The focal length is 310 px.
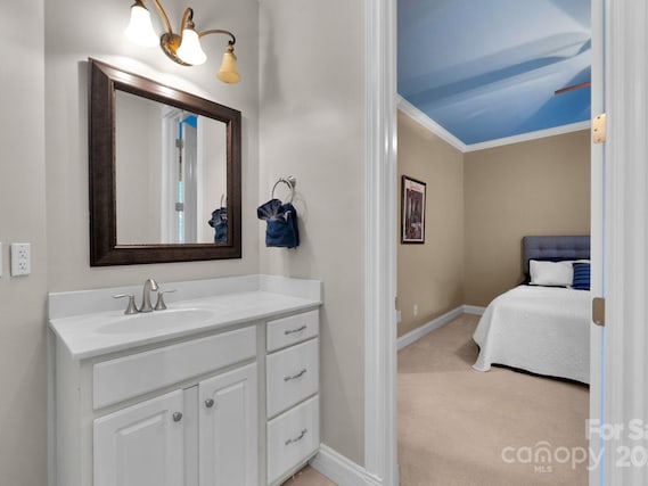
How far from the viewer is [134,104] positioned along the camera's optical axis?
1.58 metres

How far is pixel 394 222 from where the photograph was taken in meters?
1.44

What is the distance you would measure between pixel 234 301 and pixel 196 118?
1.08 m

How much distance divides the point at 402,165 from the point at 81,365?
3275 millimetres

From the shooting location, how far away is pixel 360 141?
1.49 meters

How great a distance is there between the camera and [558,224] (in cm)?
421

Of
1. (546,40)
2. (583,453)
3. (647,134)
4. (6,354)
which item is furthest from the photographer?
(546,40)

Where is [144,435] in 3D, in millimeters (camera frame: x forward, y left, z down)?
(1064, 602, 648)

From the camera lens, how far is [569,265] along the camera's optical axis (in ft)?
12.3

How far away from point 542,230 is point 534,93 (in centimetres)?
204

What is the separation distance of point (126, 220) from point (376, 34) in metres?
1.49

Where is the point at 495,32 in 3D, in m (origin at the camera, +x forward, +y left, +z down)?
(2.26, -1.31, -1.59)

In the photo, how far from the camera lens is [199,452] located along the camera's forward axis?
119cm

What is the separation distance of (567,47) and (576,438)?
2.89m

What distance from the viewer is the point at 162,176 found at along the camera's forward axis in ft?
5.60

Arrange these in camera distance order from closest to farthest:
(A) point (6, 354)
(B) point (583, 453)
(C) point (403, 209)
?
(A) point (6, 354), (B) point (583, 453), (C) point (403, 209)

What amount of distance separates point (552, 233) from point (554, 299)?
6.29 ft

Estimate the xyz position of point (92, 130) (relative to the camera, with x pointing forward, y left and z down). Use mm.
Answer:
(1440, 1040, -509)

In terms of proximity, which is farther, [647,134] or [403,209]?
[403,209]

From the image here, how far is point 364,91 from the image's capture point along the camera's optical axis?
1466mm

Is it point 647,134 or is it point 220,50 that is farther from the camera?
point 220,50

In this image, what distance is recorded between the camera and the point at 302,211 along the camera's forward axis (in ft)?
5.82

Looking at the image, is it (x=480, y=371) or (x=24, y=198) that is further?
(x=480, y=371)
